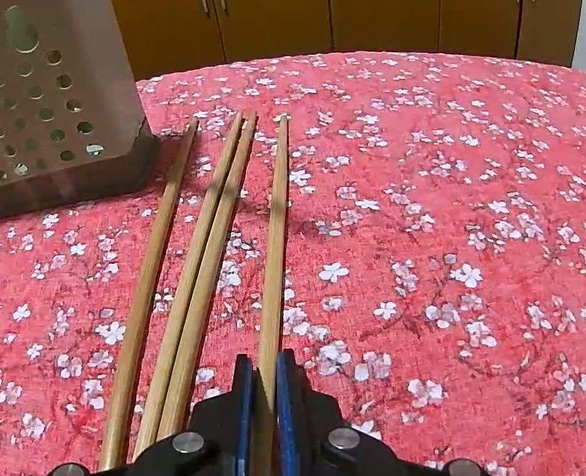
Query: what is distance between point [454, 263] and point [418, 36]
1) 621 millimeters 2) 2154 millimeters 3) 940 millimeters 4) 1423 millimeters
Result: 4) 1423 millimeters
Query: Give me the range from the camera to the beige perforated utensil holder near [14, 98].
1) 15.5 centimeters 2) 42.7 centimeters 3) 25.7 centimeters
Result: 1) 15.5 centimeters
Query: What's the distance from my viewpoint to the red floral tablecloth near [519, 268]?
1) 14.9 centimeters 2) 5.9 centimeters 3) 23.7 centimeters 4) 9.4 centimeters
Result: 1) 14.9 centimeters
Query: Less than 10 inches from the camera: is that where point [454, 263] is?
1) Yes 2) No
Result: 1) Yes
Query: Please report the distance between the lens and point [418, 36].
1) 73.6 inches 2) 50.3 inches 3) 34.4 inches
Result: 2) 50.3 inches
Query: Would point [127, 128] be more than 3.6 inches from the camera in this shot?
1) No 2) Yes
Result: 2) Yes
